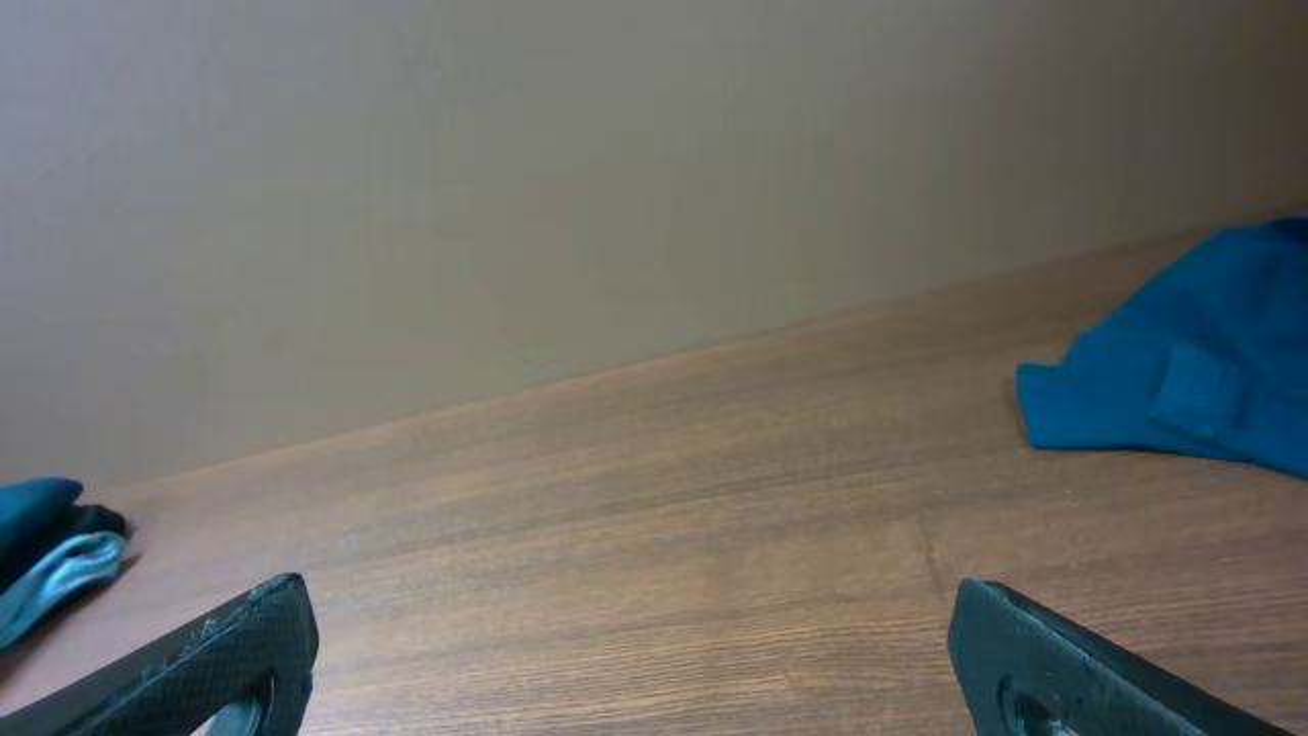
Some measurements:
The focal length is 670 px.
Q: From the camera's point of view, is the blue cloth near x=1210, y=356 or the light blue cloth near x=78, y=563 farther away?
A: I'd go with the light blue cloth.
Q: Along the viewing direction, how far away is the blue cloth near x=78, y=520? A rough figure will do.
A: Approximately 599 mm.
